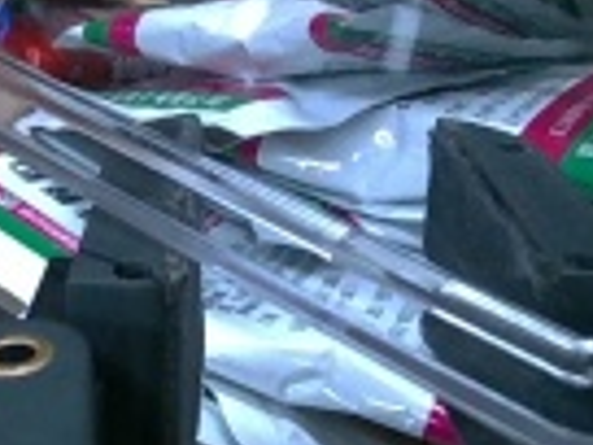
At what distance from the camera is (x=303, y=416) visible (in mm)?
130

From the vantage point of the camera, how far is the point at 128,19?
0.17 metres

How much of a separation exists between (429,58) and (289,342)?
0.05 metres

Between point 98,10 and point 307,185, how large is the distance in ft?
0.19

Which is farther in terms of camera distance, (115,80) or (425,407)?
(115,80)

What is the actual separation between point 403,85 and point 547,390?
8.0 centimetres

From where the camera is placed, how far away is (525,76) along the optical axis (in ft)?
0.48

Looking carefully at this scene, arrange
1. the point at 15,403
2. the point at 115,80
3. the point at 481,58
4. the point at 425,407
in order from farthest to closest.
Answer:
the point at 115,80 → the point at 481,58 → the point at 425,407 → the point at 15,403

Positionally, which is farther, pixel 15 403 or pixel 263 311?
pixel 263 311

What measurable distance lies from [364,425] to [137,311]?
61 mm

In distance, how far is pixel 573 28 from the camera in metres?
0.15

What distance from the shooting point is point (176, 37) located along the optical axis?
16.2 cm

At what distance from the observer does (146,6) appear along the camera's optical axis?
0.18 m

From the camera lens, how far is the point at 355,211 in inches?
5.93

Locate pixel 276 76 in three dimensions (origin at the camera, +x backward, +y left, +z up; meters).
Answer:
(-0.152, 0.003, 0.024)

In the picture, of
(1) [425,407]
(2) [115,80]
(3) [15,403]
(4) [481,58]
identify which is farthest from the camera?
(2) [115,80]

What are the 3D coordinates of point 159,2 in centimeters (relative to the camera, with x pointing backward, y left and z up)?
(-17.7, 2.6, 4.2)

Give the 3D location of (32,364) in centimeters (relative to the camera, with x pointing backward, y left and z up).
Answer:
(-7.0, 2.0, -1.1)

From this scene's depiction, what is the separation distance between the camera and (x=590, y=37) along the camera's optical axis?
14.6 cm

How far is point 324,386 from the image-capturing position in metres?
0.13

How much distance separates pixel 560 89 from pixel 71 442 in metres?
0.10
